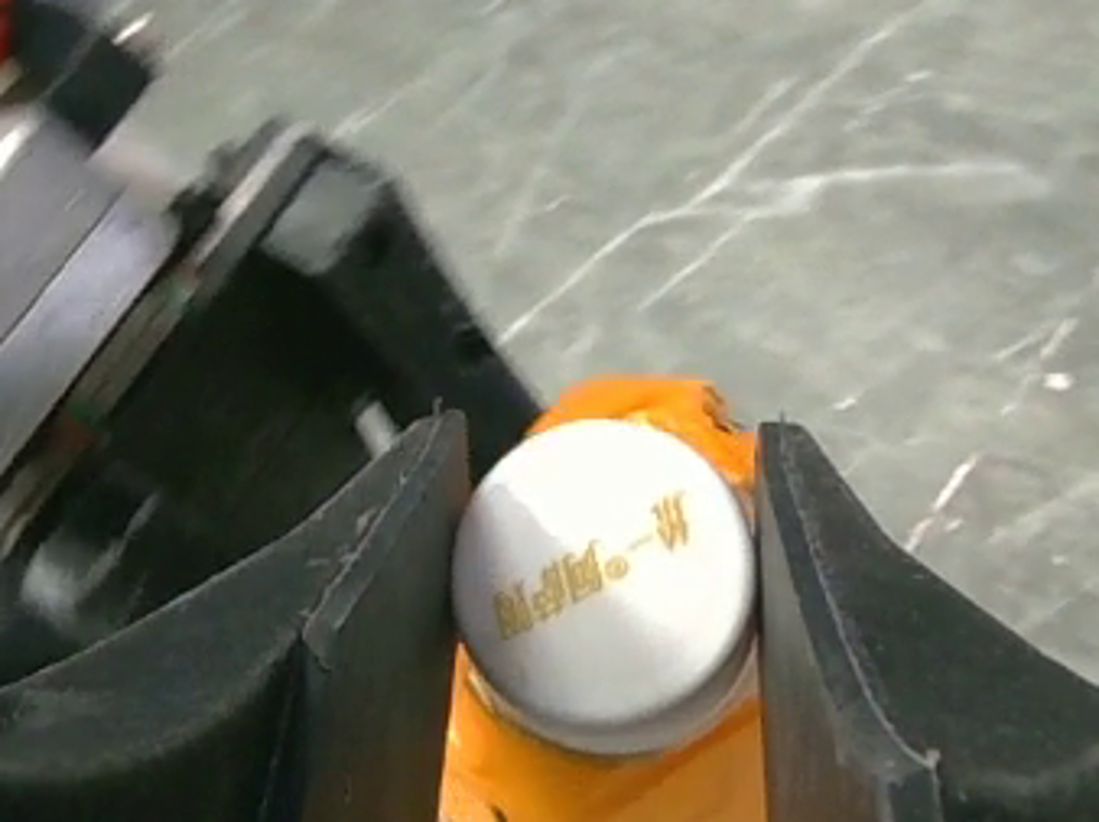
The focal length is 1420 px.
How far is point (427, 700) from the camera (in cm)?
11.9
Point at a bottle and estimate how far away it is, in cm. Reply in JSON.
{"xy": [603, 716], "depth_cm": 12.9}
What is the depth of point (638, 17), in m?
0.595
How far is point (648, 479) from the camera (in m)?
0.136
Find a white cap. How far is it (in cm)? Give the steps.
Position in the image: (603, 537)
Edges: (604, 420), (604, 755)
Apparent size = 755 - 420 = 335 px
Actual size ≈ 3.1 cm
Distance from the camera = focal length × actual size / apparent size = 1420 × 3.1 / 335 = 13.1 cm
